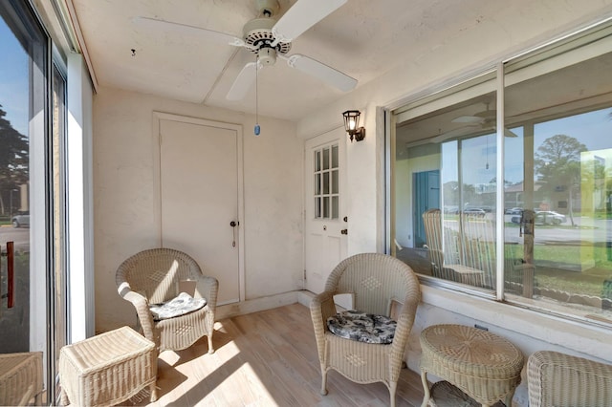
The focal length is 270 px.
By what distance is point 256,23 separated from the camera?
1.47 meters

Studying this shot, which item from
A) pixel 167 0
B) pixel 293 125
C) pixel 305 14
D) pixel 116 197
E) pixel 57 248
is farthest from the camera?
pixel 293 125

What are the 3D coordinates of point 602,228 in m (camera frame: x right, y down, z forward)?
(1.88, 0.16, 1.71)

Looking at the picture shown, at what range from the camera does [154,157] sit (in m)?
2.85

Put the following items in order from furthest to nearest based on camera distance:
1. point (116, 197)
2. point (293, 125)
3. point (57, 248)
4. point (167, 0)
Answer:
point (293, 125)
point (116, 197)
point (57, 248)
point (167, 0)

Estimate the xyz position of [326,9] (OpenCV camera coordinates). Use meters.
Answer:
(0.08, -0.80, 1.11)

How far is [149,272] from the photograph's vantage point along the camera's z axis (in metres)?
2.58

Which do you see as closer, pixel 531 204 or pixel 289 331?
pixel 531 204

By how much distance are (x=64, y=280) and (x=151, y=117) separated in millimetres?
1718

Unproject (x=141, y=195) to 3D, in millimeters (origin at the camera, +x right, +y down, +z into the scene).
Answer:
(-1703, -84, 2795)

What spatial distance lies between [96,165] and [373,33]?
2718 mm

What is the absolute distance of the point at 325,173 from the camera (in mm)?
3449

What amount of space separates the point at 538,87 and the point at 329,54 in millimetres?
1424

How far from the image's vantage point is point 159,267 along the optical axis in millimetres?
2631

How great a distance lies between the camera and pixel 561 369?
1.15 meters

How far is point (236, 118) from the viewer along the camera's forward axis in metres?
3.32

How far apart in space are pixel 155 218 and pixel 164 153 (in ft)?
2.31

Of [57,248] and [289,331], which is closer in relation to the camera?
[57,248]

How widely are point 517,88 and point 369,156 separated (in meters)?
1.17

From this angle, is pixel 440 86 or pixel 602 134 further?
pixel 440 86

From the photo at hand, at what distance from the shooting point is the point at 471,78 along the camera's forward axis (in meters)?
1.95

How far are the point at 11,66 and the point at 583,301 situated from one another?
10.6 feet

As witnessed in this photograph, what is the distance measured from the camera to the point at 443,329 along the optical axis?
5.60ft
